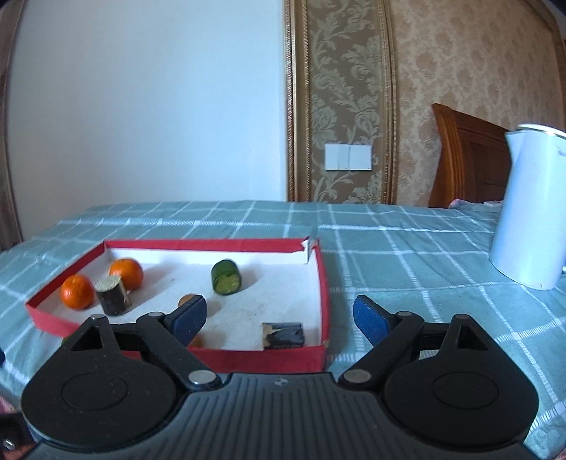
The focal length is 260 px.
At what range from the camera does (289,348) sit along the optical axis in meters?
0.167

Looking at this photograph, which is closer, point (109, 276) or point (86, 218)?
point (109, 276)

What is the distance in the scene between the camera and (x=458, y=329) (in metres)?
0.071

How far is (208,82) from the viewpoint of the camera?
30.45 inches

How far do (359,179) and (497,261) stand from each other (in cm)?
63.3

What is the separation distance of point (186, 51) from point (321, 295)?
921mm

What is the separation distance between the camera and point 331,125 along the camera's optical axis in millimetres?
812

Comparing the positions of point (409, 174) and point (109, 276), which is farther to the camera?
point (409, 174)

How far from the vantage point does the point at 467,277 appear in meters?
0.298

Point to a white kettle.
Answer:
(531, 212)

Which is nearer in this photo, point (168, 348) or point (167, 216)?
point (168, 348)

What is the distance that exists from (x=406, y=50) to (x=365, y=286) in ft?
3.422

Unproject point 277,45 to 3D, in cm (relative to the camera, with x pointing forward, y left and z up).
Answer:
(76.2, 1.1, 67.4)

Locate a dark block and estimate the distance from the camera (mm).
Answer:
(283, 334), 180 mm

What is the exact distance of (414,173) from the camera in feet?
3.218

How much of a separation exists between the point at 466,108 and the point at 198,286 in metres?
1.335

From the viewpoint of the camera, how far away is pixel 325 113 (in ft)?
2.610

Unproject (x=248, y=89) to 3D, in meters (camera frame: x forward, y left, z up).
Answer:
(0.806, 0.109, 0.504)

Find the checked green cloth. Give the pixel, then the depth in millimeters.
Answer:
[406, 268], 333 millimeters

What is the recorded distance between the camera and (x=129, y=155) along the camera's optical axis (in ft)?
2.663
